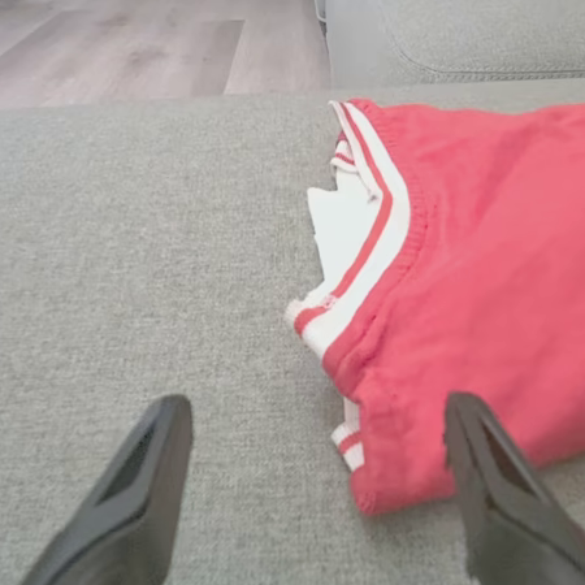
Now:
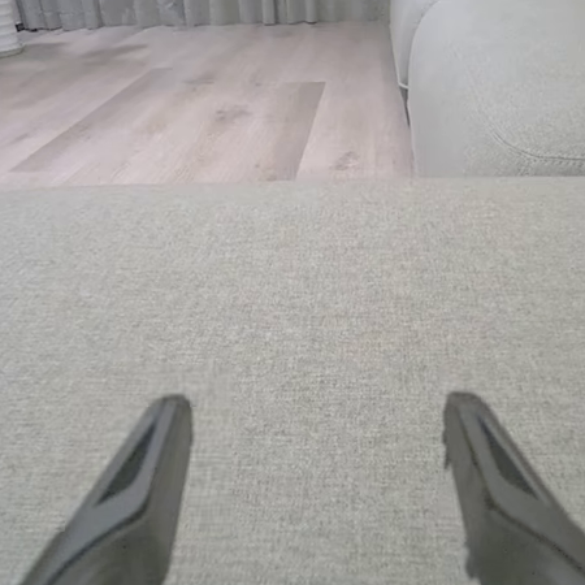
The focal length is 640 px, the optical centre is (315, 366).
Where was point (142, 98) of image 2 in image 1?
[51, 42]
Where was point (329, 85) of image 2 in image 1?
[248, 23]
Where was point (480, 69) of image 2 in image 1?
out of view
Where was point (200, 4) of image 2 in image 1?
out of view
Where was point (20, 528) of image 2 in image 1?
out of view
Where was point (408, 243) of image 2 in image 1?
[292, 141]
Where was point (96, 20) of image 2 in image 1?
out of view
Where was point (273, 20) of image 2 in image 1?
out of view
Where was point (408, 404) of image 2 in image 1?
[278, 280]
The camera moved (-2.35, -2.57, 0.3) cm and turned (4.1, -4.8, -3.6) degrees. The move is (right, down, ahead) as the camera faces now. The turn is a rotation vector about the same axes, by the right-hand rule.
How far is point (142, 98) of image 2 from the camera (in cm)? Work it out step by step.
Match in image 1: (51, 42)
Lens distortion: too large to triangulate
Depth by eye: about 209.5 cm
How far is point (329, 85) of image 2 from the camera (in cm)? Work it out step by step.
Match in image 1: (248, 23)
Lens distortion: small
Corrected for the turn = (248, 23) rotated by (-4.1, 4.8, 3.6) degrees = (323, 79)
Parallax in x = 323 - 329 = -6 px, too small to triangulate
Depth by eye: about 216.7 cm
